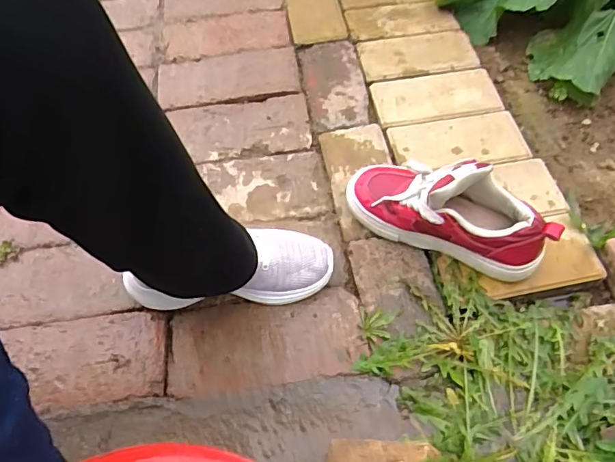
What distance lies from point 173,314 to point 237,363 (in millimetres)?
107

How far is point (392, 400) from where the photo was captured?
535 mm

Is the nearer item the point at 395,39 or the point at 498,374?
the point at 498,374

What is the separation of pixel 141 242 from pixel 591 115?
696 mm

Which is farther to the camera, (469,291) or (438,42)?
(438,42)

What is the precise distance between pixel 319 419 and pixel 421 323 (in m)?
0.161

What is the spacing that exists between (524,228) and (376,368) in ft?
0.736

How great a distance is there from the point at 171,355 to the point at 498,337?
1.255ft

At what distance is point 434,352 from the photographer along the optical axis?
543 millimetres

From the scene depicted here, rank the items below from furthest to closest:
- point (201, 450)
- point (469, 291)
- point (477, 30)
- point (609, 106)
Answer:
point (477, 30), point (609, 106), point (469, 291), point (201, 450)

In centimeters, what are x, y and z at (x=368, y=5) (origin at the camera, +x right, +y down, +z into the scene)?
(11.0, -40.8, 87.4)

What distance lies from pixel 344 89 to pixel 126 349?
19.47 inches

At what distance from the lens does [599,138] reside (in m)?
0.739

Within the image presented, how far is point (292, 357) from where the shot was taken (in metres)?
0.563

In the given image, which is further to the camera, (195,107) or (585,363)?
(195,107)

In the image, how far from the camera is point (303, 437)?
0.519m

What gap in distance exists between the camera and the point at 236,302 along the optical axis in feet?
1.989

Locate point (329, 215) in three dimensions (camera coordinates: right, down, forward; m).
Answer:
(0.031, -0.021, 0.667)

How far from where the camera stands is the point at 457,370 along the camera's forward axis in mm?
535

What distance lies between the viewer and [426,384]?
1.767ft

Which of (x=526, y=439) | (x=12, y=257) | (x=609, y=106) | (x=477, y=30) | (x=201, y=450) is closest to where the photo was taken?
(x=201, y=450)

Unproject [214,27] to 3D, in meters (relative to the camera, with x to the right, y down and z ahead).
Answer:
(-0.166, -0.365, 0.870)

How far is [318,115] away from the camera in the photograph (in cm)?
75.0
